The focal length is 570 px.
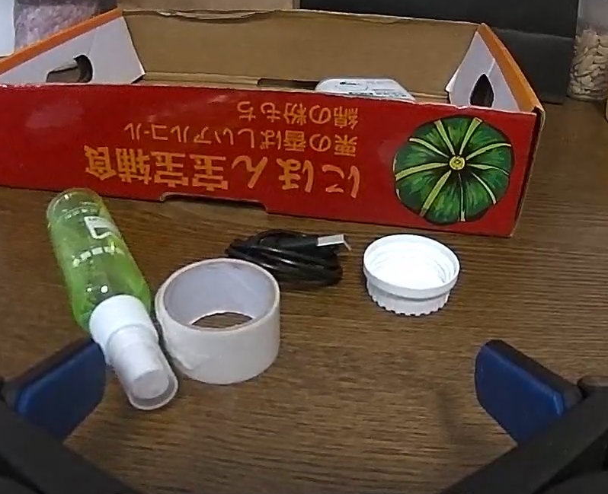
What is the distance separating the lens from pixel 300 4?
523mm

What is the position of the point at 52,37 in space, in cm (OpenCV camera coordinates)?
(-19.3, -15.8, 38.2)

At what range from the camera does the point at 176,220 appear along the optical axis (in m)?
0.302

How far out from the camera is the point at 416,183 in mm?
281

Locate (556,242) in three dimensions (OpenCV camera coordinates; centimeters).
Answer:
(13.8, -0.1, 28.9)

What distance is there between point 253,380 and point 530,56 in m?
0.416

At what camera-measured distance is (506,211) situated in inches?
11.09

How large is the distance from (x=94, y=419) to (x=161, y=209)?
14.8 centimetres

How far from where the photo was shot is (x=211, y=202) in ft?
1.036

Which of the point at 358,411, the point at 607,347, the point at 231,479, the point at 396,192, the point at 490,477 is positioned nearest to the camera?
the point at 490,477

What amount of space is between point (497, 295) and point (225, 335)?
130 millimetres

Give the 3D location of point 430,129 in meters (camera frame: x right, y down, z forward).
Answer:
(0.061, -0.056, 0.262)

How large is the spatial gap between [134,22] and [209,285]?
0.365m

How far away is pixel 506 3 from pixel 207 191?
336mm

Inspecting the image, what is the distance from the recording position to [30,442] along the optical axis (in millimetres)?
68

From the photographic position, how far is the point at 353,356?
0.220 meters

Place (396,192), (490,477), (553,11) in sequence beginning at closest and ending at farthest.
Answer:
(490,477) → (396,192) → (553,11)

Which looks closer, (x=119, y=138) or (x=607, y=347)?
(x=607, y=347)

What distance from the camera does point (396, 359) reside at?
218 mm

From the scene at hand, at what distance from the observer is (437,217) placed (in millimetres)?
291

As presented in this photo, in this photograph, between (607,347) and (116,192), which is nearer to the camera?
(607,347)

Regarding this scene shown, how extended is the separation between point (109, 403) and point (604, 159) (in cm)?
37.8

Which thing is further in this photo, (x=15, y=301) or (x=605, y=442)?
(x=15, y=301)
